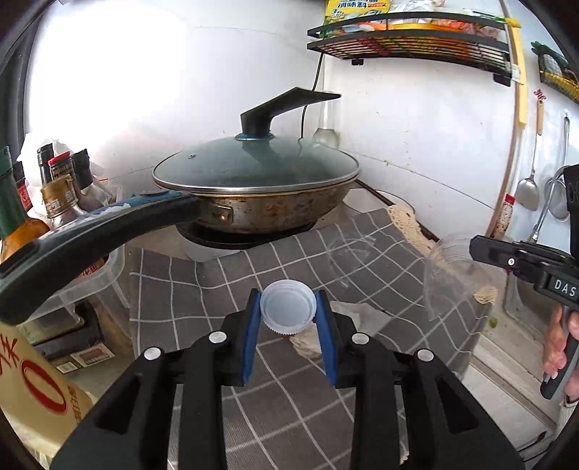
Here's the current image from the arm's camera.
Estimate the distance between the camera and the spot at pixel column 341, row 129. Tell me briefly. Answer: It's 19.7 inches away.
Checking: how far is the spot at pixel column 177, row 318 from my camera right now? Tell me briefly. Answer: I'd estimate 6.7 inches.
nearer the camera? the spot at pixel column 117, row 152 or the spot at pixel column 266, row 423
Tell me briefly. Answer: Closer: the spot at pixel column 266, row 423
